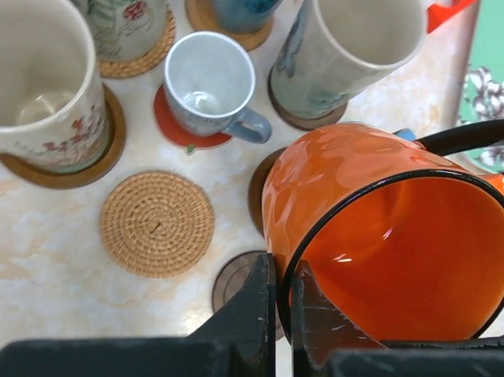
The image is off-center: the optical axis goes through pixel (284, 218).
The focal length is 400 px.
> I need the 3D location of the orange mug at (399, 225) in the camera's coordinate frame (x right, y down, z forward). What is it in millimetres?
(59, 3, 200)
